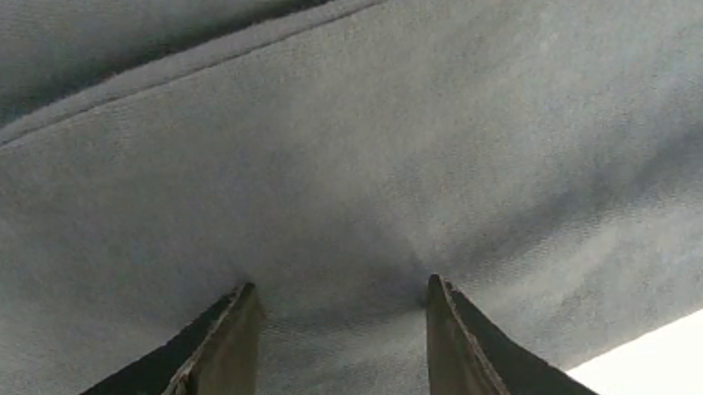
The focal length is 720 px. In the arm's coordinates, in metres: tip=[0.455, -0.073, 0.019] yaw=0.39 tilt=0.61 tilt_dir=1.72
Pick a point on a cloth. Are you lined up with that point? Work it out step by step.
Cloth: at (121, 44)
Spot straight below the gripper: (334, 294)
Gap right in the picture ≈ -0.038 m
Gap up in the picture ≈ 0.052 m
Picture right, in the arm's axes = (cos(yaw), sin(yaw)) = (cos(0.39), sin(0.39)) = (0.925, 0.380)
Picture up, in the arm's axes = (-sin(yaw), cos(yaw)) = (-0.380, 0.925)
Move = gap right · picture right + gap up · picture up = -0.038 · (0.925, 0.380) + 0.052 · (-0.380, 0.925) = (-0.055, 0.034) m
Goal = tip + move = (0.455, -0.073) + (-0.055, 0.034) = (0.400, -0.039) m
Length of the move = √((-0.055)² + 0.034²) = 0.065 m
Lined up (within 0.02 m)? 0.065 ≥ 0.02, so no
